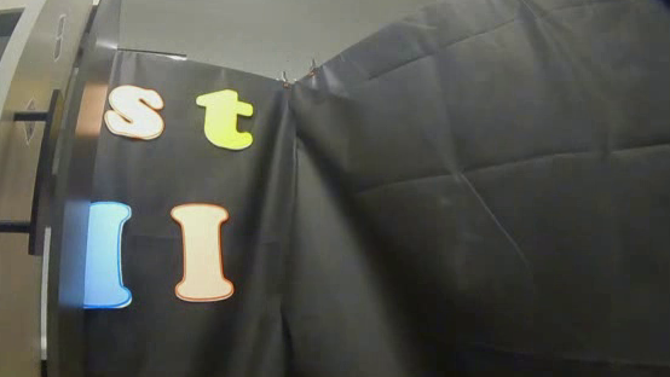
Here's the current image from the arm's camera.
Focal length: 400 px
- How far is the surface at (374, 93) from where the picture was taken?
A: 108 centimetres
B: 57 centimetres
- A: 108 centimetres
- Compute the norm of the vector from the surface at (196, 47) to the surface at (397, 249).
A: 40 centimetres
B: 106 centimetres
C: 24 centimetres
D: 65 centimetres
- B: 106 centimetres
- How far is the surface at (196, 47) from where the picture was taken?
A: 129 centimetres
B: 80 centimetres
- A: 129 centimetres
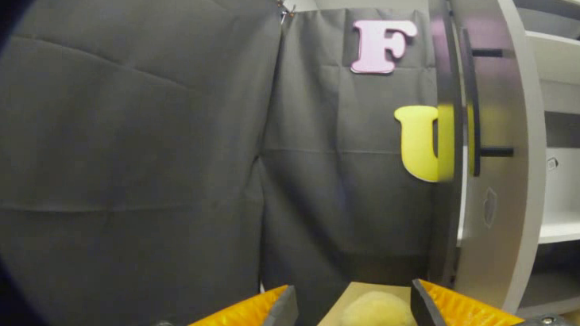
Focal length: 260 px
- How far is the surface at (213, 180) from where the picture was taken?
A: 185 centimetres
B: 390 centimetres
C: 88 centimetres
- C: 88 centimetres
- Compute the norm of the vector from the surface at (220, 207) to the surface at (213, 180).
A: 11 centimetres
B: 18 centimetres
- A: 11 centimetres
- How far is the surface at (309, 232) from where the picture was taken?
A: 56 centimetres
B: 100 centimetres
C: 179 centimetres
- B: 100 centimetres
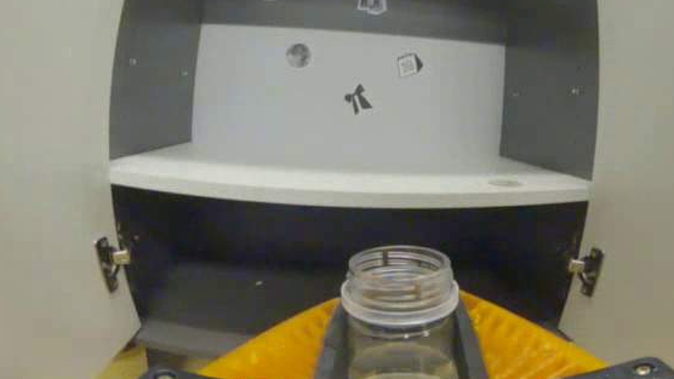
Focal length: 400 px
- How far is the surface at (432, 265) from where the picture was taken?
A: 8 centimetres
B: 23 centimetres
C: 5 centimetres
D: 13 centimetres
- D: 13 centimetres
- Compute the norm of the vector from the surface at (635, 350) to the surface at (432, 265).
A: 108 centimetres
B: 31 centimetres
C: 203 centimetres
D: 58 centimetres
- B: 31 centimetres
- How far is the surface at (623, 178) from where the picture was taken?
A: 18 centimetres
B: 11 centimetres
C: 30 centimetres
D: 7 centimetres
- C: 30 centimetres
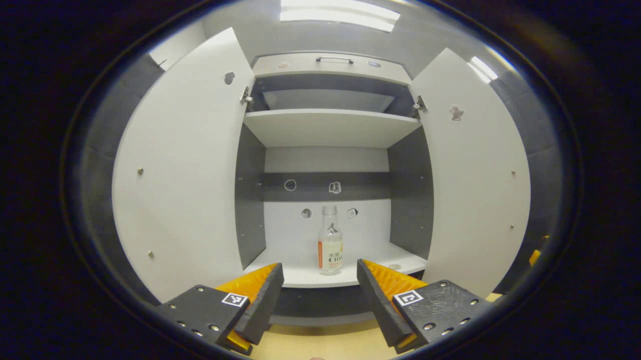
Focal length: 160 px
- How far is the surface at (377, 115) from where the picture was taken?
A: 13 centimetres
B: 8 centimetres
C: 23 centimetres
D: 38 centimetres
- D: 38 centimetres
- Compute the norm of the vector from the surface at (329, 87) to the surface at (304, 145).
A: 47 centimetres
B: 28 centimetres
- B: 28 centimetres
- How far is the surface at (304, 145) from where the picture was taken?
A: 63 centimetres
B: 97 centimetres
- A: 63 centimetres
